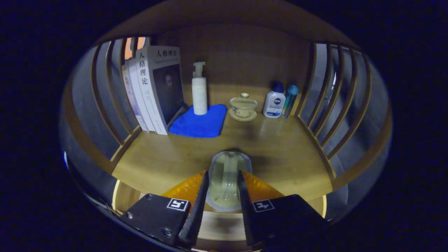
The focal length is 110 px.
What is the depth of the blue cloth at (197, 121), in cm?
30.3
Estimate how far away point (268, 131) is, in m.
0.303
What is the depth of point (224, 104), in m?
0.383
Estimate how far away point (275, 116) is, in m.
0.352
